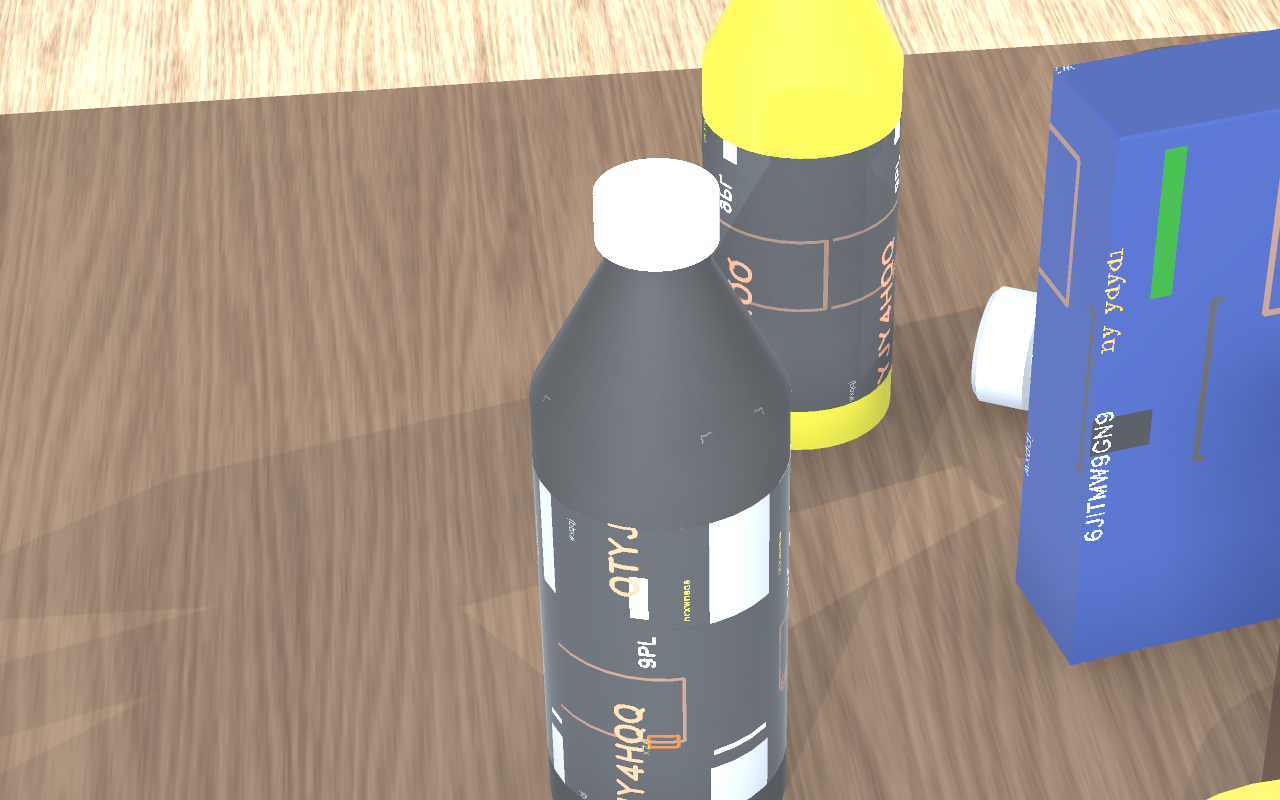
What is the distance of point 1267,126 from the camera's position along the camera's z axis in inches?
28.01

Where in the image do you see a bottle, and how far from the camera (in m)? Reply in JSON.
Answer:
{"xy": [662, 512], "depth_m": 0.675}

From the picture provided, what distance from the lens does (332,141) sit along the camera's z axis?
1055 millimetres

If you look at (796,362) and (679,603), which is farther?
(796,362)

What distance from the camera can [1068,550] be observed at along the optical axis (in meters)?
0.79

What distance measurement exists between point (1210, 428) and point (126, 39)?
2113mm

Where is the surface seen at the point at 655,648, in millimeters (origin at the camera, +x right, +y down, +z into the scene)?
(4, 62, 700)

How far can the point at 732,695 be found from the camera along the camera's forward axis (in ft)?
2.35

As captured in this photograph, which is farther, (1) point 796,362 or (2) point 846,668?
(1) point 796,362

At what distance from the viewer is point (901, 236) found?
99.3 centimetres

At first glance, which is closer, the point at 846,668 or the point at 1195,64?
the point at 1195,64

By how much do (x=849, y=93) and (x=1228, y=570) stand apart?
17.6 centimetres

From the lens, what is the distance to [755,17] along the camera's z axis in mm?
819

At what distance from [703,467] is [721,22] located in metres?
0.21

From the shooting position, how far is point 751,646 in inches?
27.99

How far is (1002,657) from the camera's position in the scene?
2.651ft

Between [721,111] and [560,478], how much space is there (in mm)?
189

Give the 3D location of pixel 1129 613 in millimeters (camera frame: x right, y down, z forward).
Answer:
(140, 61, 797)
